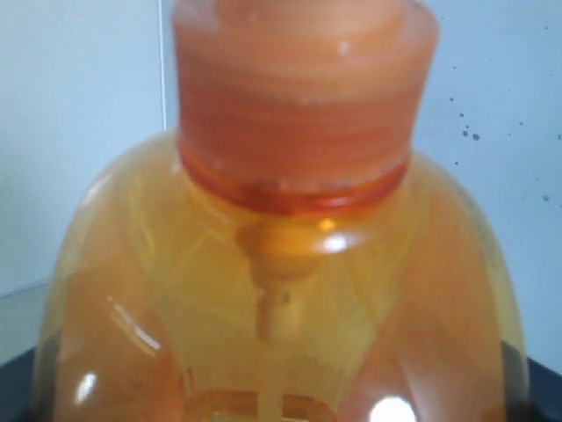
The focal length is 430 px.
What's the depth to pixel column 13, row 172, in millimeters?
644mm or so.
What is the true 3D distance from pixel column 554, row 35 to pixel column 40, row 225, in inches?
It comes to 28.1in.
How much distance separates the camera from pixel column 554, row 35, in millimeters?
Looks like 313mm.
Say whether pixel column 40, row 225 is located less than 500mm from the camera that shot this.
Nope
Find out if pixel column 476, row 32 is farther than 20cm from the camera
Yep
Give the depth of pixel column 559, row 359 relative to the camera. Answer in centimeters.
Roughly 35.1cm.
